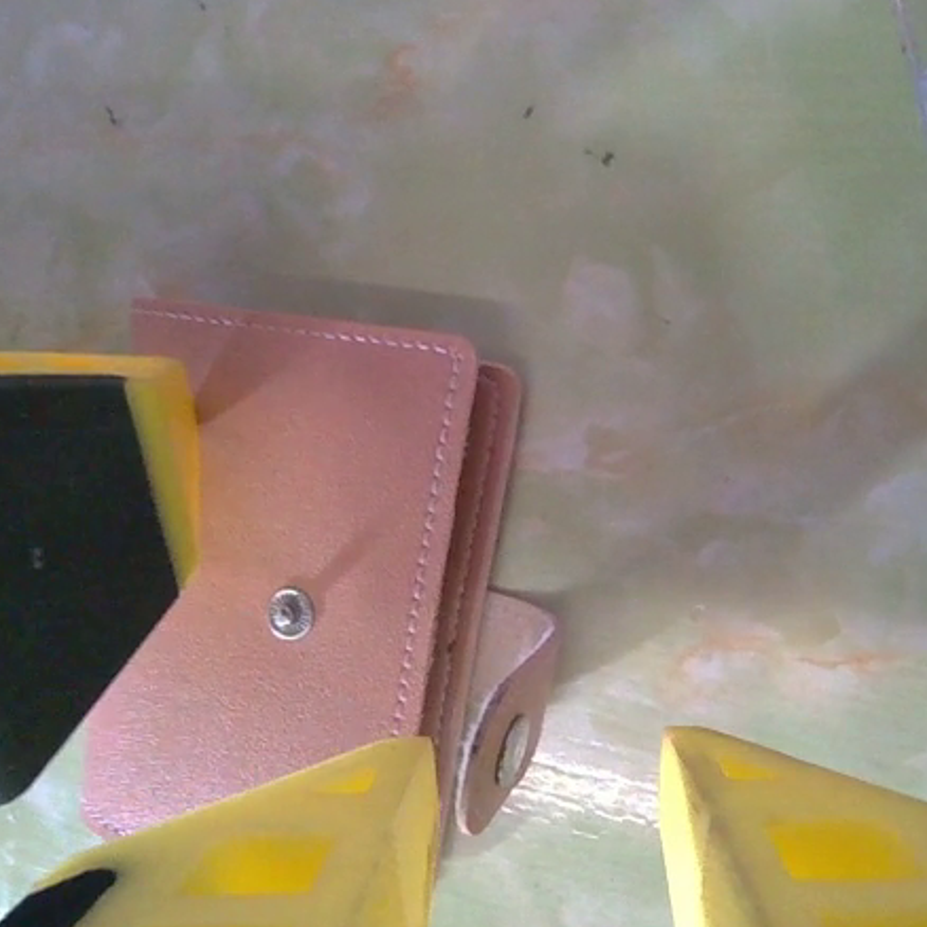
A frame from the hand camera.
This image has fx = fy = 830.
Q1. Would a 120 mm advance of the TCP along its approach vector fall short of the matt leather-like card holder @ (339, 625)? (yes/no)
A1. no

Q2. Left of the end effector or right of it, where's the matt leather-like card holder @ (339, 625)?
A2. left

